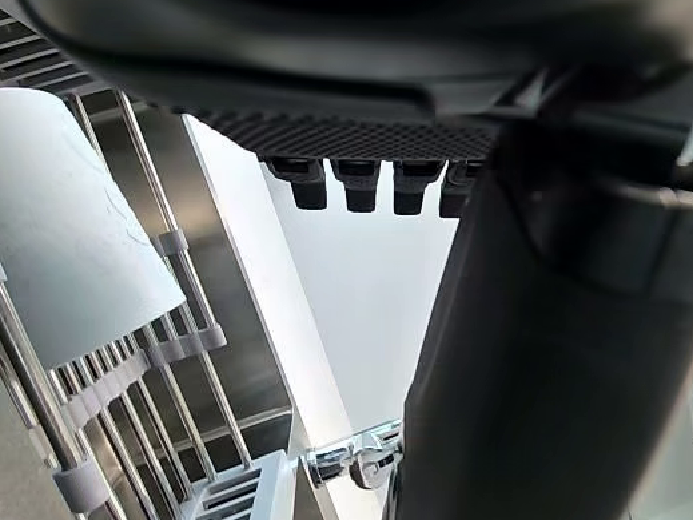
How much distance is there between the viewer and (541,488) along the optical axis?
50 mm

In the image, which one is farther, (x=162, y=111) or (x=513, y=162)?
(x=162, y=111)

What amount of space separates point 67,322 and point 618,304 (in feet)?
0.667

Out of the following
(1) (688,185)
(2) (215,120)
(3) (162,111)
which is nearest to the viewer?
(1) (688,185)

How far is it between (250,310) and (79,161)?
0.272m

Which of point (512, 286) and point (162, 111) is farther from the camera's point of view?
point (162, 111)

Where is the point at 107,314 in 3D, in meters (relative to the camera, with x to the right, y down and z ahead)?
(-0.108, 0.025, 0.195)

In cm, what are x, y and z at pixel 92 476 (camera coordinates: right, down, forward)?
(-10.3, 8.9, 17.3)

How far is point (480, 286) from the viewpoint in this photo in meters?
0.051

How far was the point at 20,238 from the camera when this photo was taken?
173 millimetres

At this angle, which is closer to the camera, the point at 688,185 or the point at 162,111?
the point at 688,185

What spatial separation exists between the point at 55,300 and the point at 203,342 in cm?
16.5

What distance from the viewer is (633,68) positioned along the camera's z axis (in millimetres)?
41

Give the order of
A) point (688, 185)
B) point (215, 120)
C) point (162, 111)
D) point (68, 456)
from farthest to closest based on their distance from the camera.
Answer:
point (162, 111), point (68, 456), point (215, 120), point (688, 185)

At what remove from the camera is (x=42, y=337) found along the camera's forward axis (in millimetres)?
174

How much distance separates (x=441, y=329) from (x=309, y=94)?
0.037 metres

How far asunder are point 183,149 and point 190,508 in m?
0.332

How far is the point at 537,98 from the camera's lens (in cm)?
4.6

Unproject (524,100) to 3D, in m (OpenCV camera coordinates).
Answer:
(0.021, -0.019, 0.046)

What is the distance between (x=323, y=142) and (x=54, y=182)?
0.556 feet

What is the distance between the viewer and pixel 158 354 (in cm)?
33.1

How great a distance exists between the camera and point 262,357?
46.7cm

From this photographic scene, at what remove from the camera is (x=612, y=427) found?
0.151 ft
